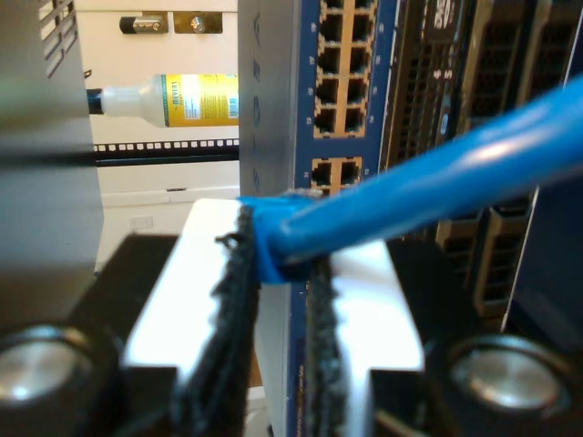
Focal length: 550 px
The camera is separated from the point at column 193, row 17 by 347.5 centimeters.
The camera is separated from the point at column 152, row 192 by 381.4 centimeters.
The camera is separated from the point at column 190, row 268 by 8.4 centimeters.
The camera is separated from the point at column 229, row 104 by 80.5 centimeters.
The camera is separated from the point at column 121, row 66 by 344.1 centimeters.
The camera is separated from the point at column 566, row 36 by 26.0 centimeters.
